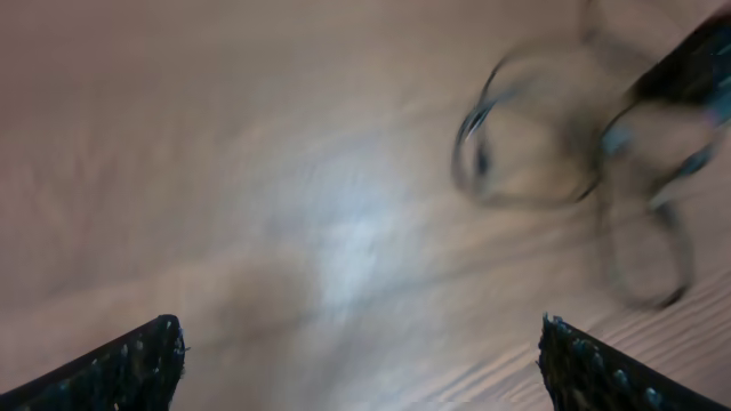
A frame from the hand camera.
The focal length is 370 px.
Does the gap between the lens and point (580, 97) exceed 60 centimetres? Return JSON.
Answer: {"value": false}
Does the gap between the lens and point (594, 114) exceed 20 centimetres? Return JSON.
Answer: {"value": true}
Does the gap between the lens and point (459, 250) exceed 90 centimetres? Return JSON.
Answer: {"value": false}
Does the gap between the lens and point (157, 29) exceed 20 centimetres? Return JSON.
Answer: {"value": true}
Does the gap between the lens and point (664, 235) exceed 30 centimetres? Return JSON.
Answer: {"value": true}
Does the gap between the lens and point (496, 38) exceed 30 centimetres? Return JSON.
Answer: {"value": true}
